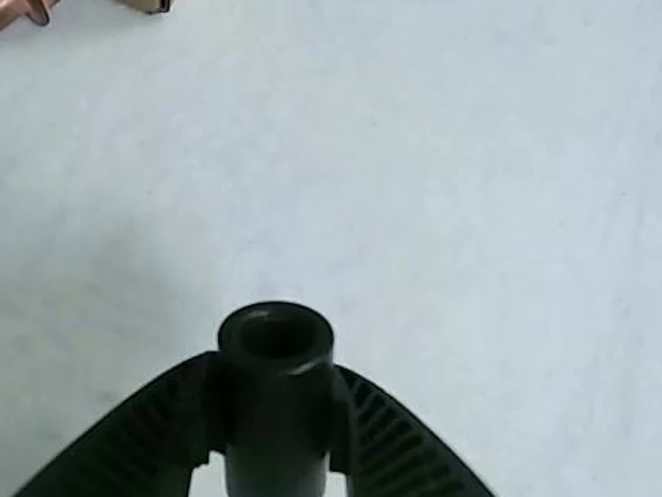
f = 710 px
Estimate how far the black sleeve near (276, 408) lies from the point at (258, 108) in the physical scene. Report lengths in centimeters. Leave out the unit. 11
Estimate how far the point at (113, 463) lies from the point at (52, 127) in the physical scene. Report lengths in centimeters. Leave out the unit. 12
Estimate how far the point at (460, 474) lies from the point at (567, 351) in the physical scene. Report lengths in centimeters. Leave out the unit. 12
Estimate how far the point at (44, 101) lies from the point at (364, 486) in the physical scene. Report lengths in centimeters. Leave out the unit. 15
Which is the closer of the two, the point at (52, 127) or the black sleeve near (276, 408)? black sleeve near (276, 408)
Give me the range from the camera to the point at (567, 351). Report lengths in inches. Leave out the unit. 8
